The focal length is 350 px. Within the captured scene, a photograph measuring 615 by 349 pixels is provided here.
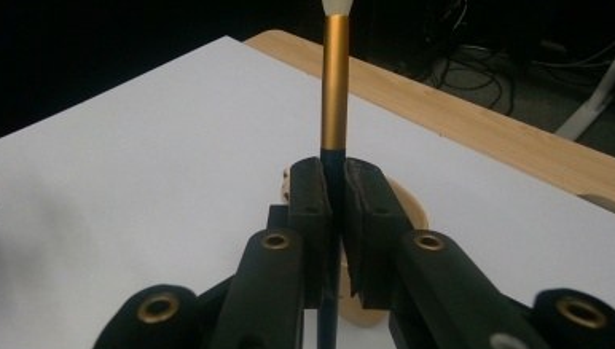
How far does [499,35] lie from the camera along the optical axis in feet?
5.25

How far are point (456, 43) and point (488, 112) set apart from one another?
1534 mm

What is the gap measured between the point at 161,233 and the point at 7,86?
70.4 centimetres

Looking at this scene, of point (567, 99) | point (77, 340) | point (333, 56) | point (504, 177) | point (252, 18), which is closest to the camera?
point (333, 56)

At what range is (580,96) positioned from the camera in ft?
4.85

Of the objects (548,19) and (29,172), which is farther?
(548,19)

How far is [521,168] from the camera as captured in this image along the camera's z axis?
13.67 inches

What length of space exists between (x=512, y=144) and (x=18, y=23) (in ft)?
3.06

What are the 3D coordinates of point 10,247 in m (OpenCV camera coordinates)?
(-0.272, 0.067, 0.310)

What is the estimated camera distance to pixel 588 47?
1.52 m

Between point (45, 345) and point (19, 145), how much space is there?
0.29m

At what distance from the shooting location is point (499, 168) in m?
0.32

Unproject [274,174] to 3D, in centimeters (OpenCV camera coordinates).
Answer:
(-3.3, 0.0, 34.6)

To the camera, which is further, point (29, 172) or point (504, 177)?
point (29, 172)

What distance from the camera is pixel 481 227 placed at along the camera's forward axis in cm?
28.1

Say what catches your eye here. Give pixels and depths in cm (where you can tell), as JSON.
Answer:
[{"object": "brush", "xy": [332, 104]}, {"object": "cup", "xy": [416, 209], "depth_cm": 20.6}]

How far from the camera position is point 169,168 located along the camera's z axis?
367mm

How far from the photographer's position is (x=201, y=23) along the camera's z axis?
1085 millimetres
